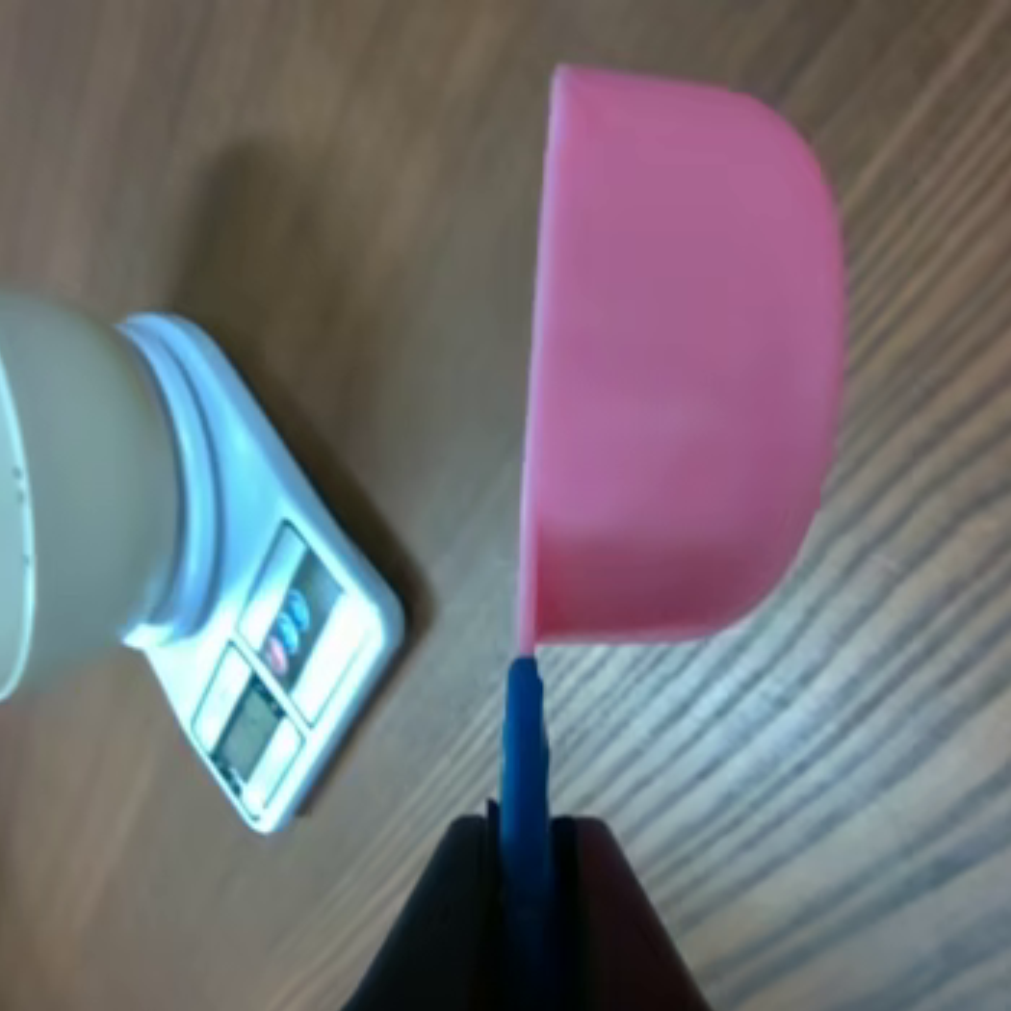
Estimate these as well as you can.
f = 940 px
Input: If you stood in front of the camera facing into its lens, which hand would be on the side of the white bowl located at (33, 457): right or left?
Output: right
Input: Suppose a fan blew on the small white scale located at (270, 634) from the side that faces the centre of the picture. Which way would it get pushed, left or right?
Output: left
